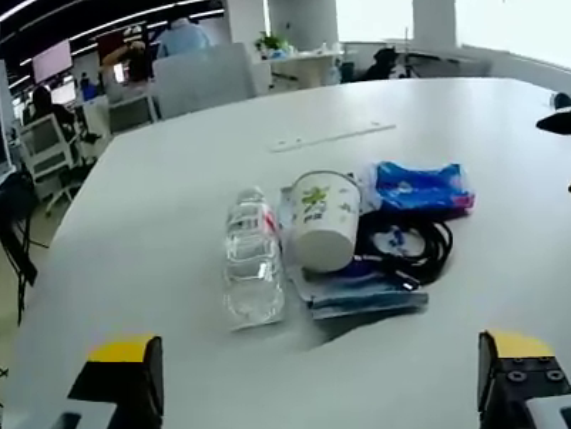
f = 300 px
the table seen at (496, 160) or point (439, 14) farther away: point (439, 14)
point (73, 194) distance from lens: 252 cm
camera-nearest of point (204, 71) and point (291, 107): point (291, 107)
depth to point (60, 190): 242 cm
